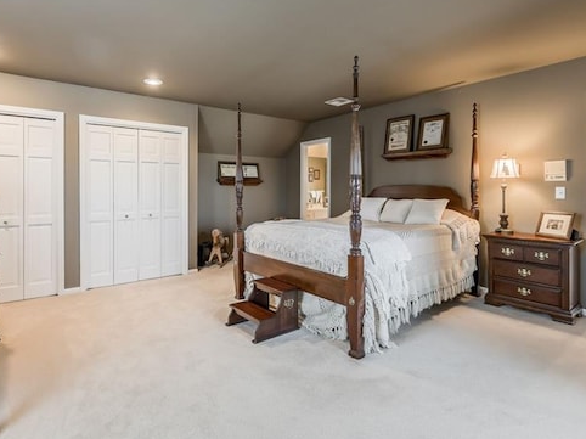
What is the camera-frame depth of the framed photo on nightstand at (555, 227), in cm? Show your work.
Opposite edges: (538, 222), (572, 228)
Physical size across the view ~ 34.6 cm
Apparent size = sqrt((572 - 538)**2 + (228 - 222)**2) = 35 px
Focal length ~ 340 px
Depth = focal length * physical size / apparent size = 340 * 34.6 / 35 = 336.1 cm
